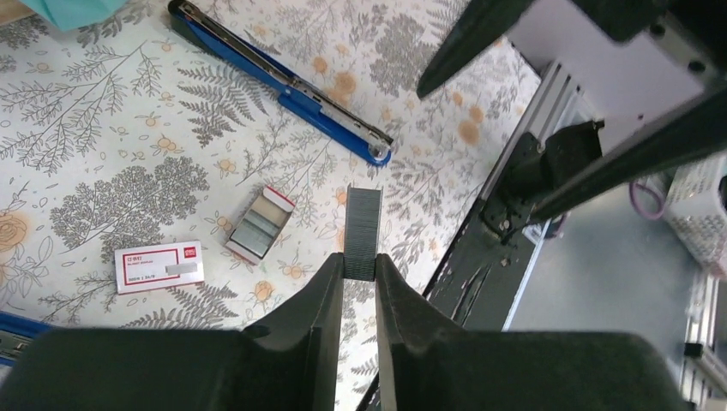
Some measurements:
Q: What's the actual width across the box at pixel (162, 265)?
A: Approximately 4 centimetres
Q: Identify whichever of the blue stapler at pixel (301, 98) and the box at pixel (162, 265) lies farther from the camera.
A: The blue stapler
